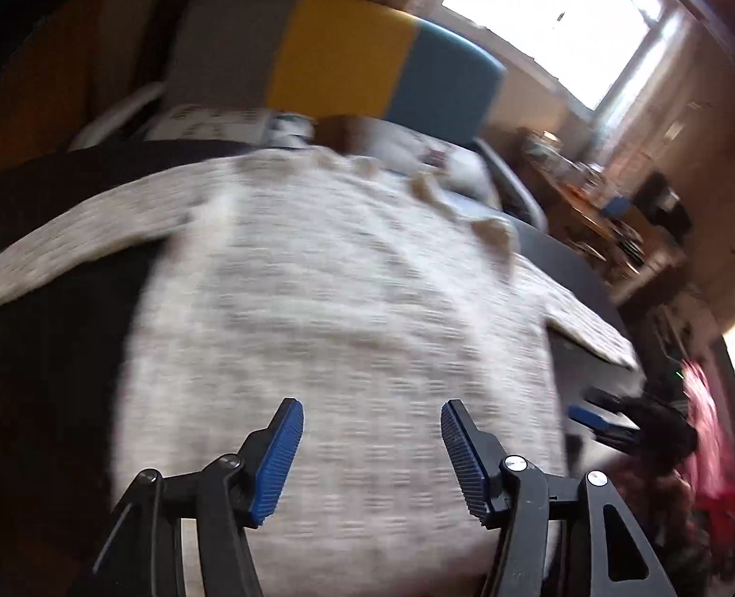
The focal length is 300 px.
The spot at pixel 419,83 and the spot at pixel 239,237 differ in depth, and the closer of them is the spot at pixel 239,237.
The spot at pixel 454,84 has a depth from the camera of 77.0 cm.
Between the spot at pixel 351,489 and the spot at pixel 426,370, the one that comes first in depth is the spot at pixel 351,489.
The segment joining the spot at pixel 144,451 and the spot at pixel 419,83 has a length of 106.0 cm.
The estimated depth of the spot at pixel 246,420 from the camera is 17.1 cm.
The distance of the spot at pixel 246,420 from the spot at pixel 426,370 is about 15.1 cm.
